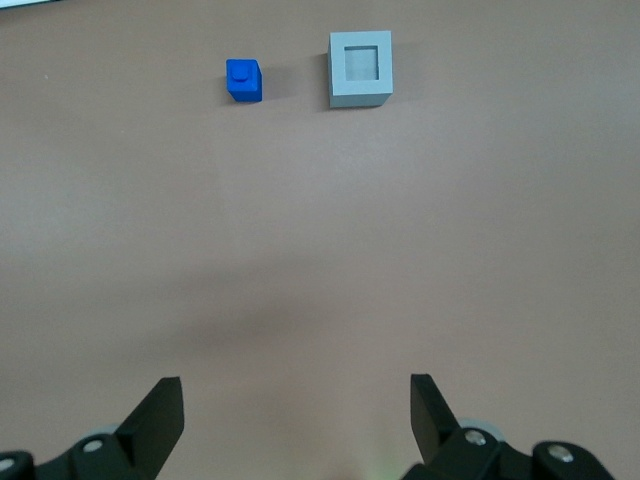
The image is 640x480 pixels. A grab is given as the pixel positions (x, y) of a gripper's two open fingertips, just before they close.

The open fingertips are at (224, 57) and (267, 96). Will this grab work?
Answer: Yes

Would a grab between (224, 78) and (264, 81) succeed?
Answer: Yes

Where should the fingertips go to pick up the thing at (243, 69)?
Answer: [[223, 80], [265, 79]]

